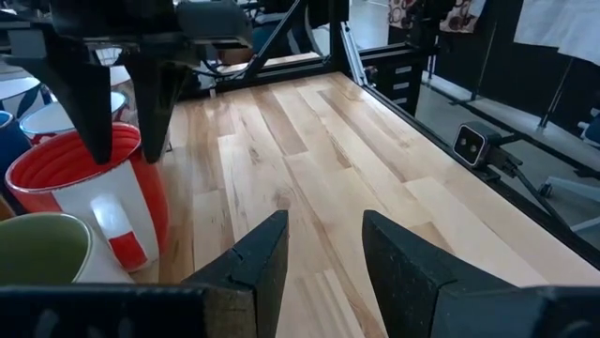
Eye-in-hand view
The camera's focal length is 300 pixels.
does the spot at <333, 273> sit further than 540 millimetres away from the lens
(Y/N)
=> N.
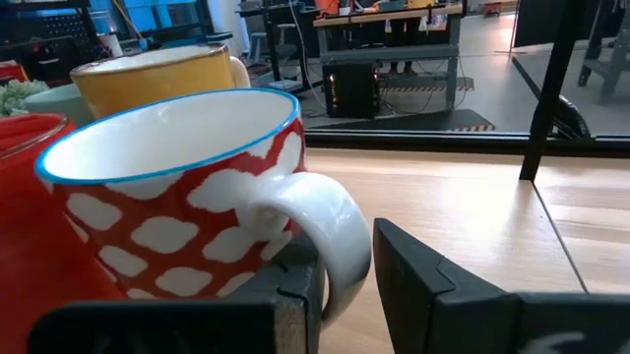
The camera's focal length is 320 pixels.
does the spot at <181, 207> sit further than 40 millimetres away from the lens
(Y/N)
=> Y.
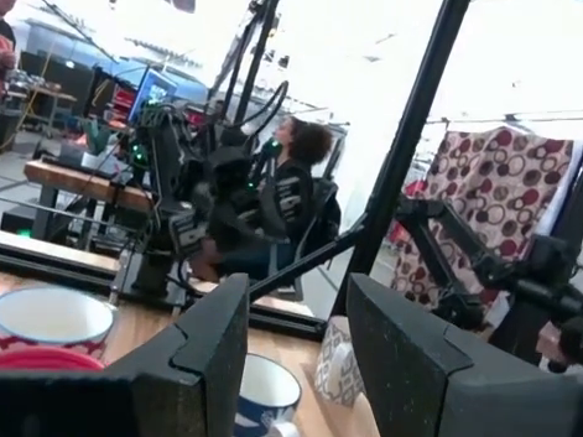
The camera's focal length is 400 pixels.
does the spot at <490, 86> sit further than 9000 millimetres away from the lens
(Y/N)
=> N.
